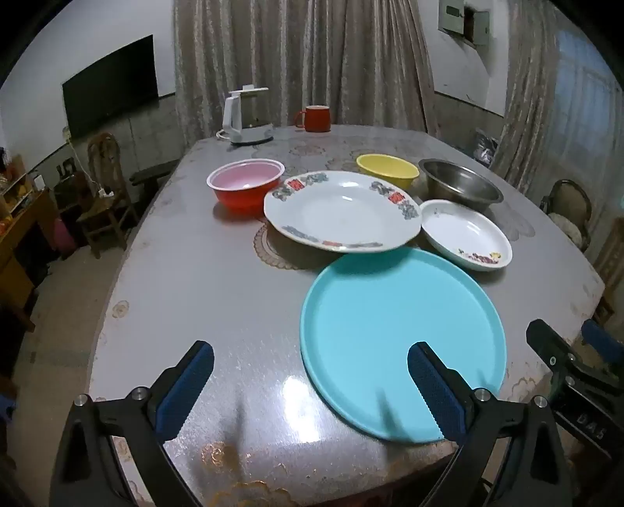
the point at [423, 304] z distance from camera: 9 inches.
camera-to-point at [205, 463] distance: 5 inches.
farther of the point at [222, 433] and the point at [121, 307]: The point at [121, 307].
